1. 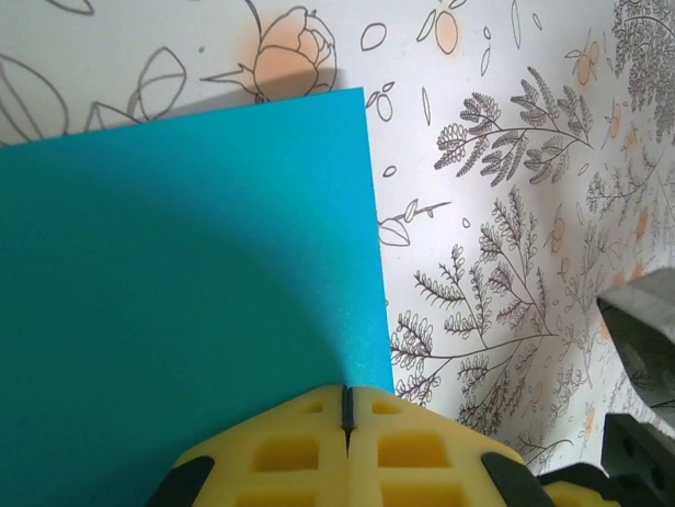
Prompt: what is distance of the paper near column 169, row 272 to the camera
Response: 63 millimetres.

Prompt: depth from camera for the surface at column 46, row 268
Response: Around 53 millimetres.

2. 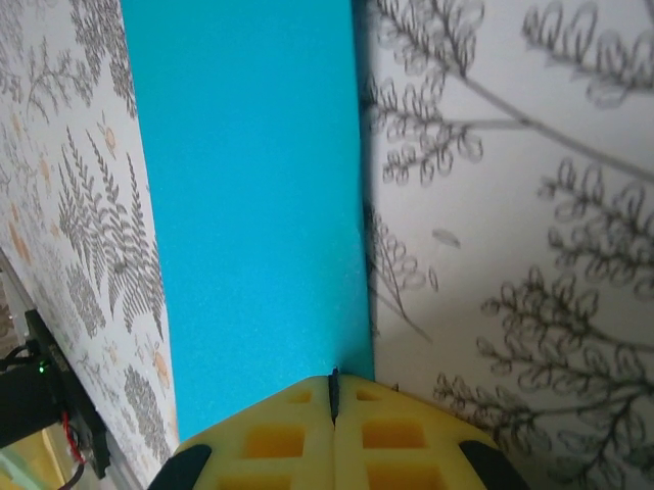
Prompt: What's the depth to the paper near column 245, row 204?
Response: It's about 100 millimetres away.

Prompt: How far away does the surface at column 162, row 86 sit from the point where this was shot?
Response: 116 millimetres, roughly.

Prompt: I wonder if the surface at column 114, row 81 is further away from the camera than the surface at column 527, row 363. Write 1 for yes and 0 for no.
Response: 1

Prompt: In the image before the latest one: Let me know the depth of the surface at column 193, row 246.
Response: I'd say 65 millimetres.

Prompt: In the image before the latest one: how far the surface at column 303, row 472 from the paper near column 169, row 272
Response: Estimated: 35 millimetres.

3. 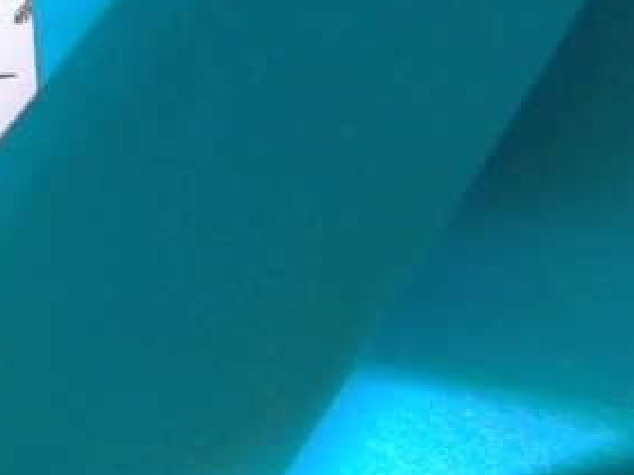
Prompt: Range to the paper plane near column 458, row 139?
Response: The camera is 74 millimetres from the paper plane near column 458, row 139.

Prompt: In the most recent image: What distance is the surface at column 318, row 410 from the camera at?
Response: Estimated at 91 millimetres.

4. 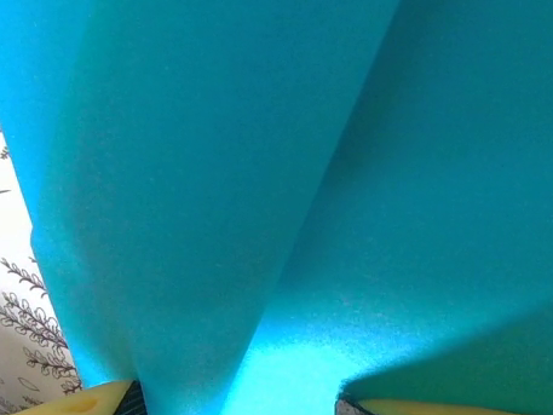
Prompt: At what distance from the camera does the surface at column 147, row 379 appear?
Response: 96 millimetres from the camera.

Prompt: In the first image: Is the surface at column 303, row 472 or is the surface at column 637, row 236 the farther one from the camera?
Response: That would be the surface at column 637, row 236.

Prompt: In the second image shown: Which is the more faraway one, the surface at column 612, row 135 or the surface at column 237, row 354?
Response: I think the surface at column 237, row 354.

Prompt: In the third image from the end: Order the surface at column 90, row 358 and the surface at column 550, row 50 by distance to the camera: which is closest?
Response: The surface at column 550, row 50.

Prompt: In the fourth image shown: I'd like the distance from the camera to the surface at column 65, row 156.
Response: Depth: 80 millimetres.

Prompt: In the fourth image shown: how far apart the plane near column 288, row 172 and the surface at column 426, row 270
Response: About 24 millimetres.

